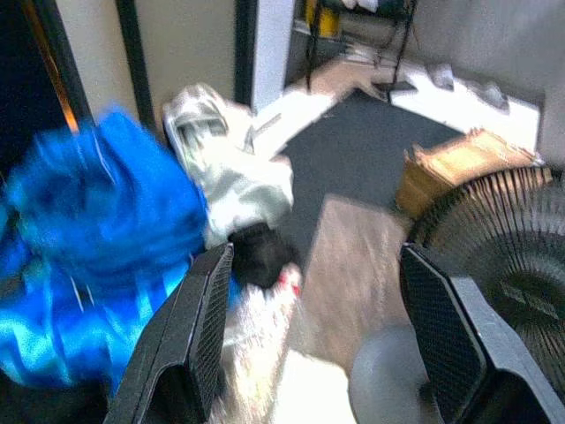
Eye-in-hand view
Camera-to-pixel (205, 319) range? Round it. about 8 cm
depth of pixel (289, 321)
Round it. about 69 cm
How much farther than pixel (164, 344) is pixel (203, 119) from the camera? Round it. about 35 cm
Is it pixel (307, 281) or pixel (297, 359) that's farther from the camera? pixel (307, 281)
